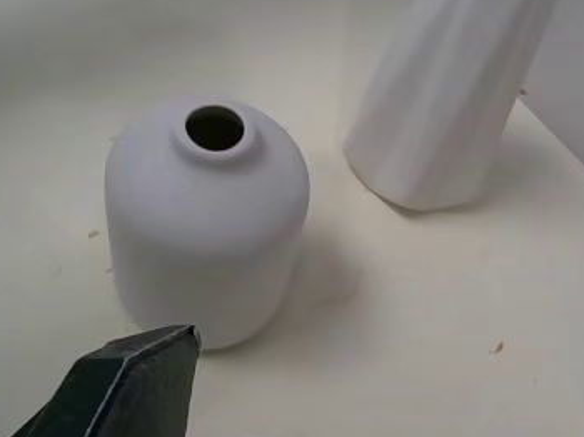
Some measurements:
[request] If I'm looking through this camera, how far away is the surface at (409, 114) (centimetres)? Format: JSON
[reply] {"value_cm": 29.8}
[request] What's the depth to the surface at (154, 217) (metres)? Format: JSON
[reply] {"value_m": 0.214}
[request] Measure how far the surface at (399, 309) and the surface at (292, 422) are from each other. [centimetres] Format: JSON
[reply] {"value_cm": 7.7}
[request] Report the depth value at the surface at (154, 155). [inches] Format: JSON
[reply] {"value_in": 8.5}
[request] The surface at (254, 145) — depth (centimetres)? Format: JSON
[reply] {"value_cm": 21.5}
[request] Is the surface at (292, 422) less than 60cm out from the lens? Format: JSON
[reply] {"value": true}
